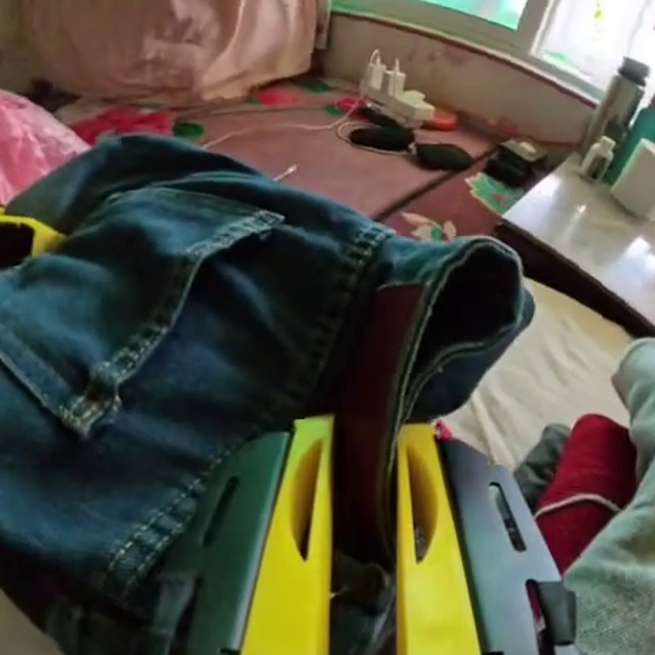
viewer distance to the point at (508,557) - 6cm.
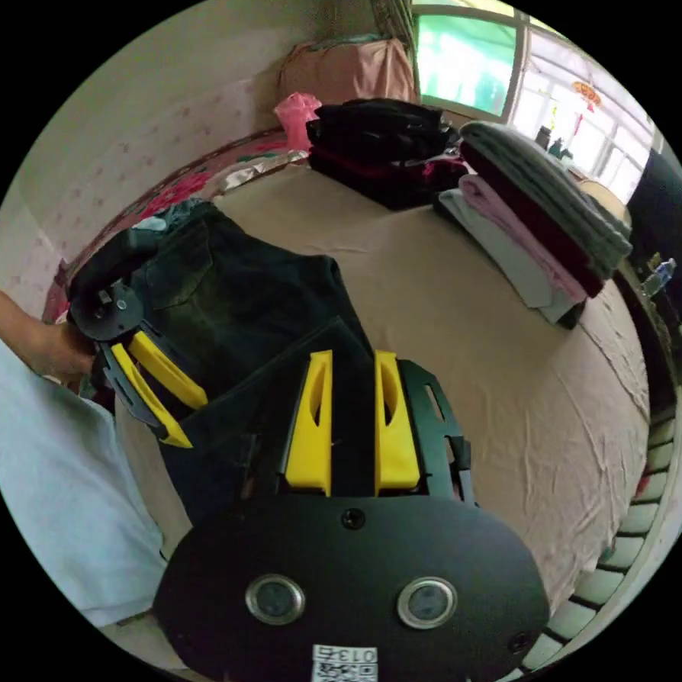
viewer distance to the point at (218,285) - 33cm.
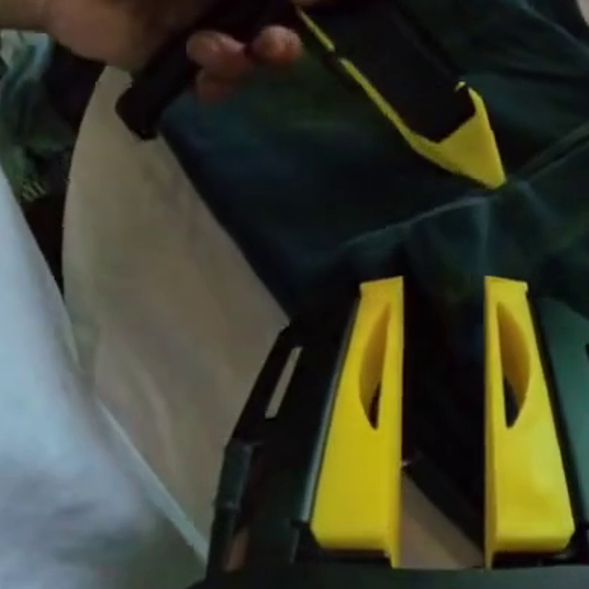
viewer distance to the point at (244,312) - 26cm.
